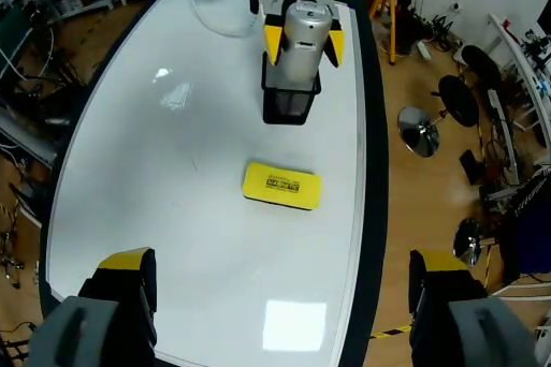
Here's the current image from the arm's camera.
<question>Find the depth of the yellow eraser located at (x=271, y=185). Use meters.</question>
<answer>About 0.314 m from the camera.</answer>
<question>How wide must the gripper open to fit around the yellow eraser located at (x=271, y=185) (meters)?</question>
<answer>Probably around 0.050 m.</answer>
